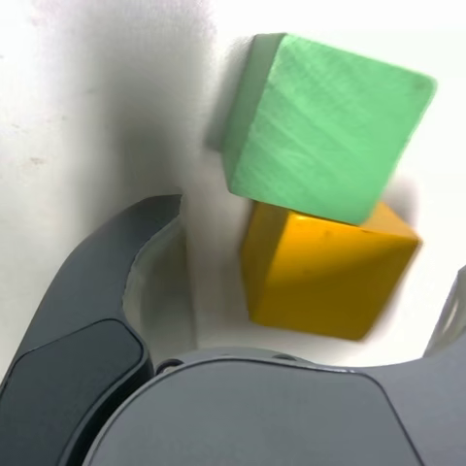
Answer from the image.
Prompt: Estimate the yellow cube at pixel [318, 276]'s real width, not how big it looks in the image. Give it in cm.
Response: 5.2

Prompt: For this image, determine the depth of the yellow cube at pixel [318, 276]. Give it in cm.
Response: 11.5

Prompt: From where this photo was taken, how far away is the green cube at pixel [325, 116], in cm?
Response: 9.4

Prompt: dist the green cube at pixel [325, 116] to the yellow cube at pixel [318, 276], in cm?
Response: 4.7

